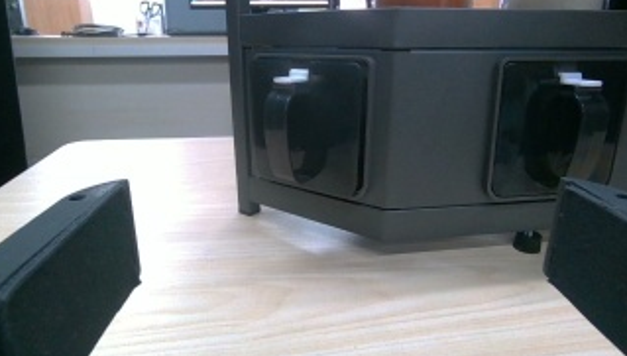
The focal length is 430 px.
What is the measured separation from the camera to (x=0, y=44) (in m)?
1.155

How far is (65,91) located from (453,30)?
5.294 ft

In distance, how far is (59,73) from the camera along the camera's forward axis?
1464mm

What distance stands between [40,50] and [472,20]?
63.35 inches

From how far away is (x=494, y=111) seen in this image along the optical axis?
0.755 ft

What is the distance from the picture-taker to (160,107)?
5.174ft

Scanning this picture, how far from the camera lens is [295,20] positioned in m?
0.236

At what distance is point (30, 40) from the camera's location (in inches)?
54.63

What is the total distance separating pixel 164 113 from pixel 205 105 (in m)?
0.157

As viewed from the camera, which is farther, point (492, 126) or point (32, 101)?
point (32, 101)

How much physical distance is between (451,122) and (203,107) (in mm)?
1485

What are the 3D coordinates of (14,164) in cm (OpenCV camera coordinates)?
(-90.6, -4.2, 125.6)

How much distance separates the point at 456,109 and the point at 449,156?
26 millimetres

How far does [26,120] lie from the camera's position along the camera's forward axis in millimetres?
1496

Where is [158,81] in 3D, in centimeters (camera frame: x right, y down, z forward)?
(-57.2, -35.5, 154.4)

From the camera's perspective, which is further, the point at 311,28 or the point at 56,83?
the point at 56,83

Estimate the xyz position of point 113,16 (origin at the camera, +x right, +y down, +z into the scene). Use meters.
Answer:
(-1.617, -1.300, 3.341)

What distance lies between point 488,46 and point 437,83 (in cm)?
3.3

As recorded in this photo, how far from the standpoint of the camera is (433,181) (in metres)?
0.238

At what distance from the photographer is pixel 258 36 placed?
251mm

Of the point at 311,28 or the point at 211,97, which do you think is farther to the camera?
the point at 211,97
